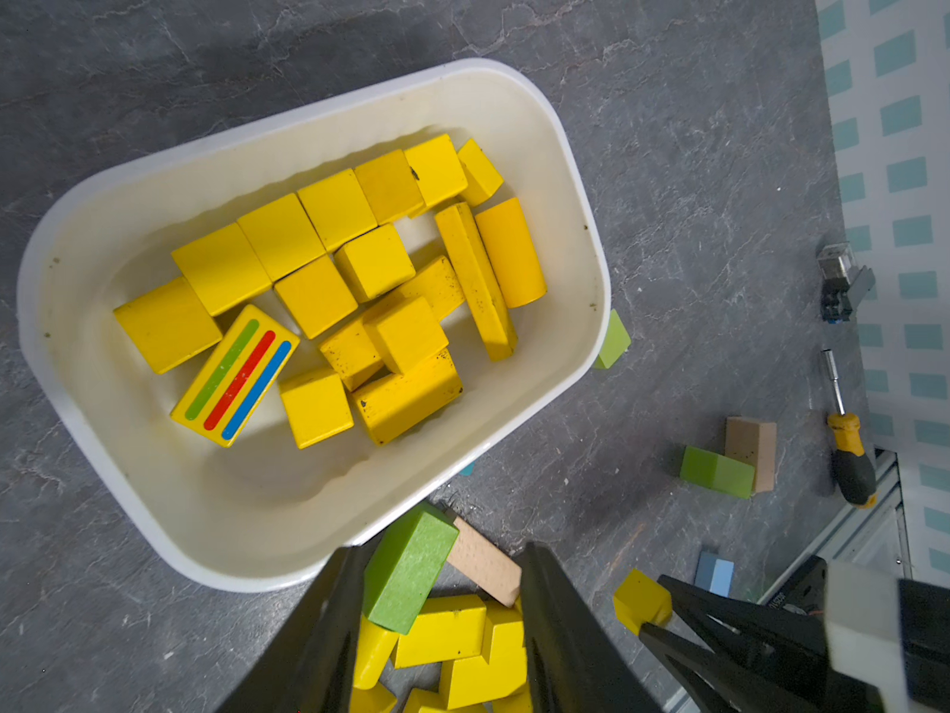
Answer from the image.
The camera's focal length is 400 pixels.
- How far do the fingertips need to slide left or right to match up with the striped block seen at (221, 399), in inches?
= left: 3.8
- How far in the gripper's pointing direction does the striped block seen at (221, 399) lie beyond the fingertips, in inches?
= 3.4
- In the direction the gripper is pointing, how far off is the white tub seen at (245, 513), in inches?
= 3.0
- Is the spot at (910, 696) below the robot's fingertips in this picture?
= yes
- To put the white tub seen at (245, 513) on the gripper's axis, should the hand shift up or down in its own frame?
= down
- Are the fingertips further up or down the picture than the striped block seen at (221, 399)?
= down
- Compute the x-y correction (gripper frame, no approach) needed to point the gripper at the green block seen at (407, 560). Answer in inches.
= left: 0.7 and down: 4.4
